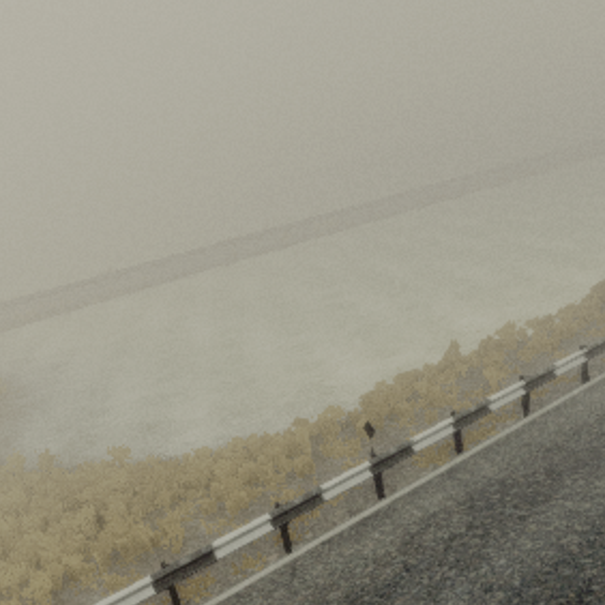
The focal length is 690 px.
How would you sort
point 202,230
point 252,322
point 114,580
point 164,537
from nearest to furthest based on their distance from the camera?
point 114,580 → point 164,537 → point 252,322 → point 202,230

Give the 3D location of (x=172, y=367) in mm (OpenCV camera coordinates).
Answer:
(-4584, 2408, 23824)

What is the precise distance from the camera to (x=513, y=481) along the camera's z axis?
36.5 ft

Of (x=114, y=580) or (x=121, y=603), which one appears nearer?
(x=121, y=603)

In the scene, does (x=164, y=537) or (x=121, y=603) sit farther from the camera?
(x=164, y=537)

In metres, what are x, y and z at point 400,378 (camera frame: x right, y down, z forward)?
(2.39, 1.97, 16.93)

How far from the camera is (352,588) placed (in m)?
9.08

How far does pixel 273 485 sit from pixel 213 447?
3572 millimetres

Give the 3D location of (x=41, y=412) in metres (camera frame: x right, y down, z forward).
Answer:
(-8.24, 3.57, 21.12)

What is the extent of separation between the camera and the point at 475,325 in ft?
74.8

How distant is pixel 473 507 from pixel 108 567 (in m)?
6.16

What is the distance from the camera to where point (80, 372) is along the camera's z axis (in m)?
25.2

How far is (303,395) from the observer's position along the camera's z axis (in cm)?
1887

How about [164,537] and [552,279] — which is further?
[552,279]

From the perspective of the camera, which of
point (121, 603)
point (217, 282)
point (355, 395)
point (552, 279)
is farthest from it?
point (217, 282)

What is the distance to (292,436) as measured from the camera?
45.9 feet

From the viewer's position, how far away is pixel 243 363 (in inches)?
904

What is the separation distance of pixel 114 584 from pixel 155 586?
1.98 metres

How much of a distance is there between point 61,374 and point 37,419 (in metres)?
4.94

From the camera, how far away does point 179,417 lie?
1880 centimetres
